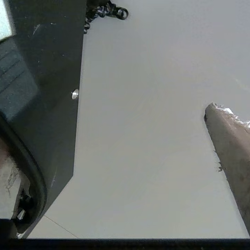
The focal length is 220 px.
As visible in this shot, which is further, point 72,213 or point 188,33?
point 72,213

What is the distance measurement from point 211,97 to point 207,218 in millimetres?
189

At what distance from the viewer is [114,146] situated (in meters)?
0.374

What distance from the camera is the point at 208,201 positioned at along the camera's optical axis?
0.362 m

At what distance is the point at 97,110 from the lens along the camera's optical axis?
367 mm

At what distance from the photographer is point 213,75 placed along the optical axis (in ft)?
1.050

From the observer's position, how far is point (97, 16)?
35.0cm

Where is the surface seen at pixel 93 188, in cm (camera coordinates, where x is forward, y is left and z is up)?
(39.5, 5.7, -11.4)

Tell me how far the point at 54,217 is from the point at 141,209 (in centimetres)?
17.6

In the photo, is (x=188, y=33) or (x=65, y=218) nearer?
(x=188, y=33)

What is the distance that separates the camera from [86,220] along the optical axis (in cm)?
40.7

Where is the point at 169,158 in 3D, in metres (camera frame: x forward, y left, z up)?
(0.359, -0.068, -0.053)

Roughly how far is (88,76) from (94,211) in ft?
0.784

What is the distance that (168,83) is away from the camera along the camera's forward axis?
333 mm

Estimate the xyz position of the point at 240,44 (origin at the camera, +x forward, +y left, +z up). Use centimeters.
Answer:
(30.5, -14.9, 10.5)

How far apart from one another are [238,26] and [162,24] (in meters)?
0.094

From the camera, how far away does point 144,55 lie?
334 mm

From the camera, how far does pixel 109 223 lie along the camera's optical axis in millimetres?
397

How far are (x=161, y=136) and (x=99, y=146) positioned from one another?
10.4 centimetres

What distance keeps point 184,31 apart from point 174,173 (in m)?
0.209
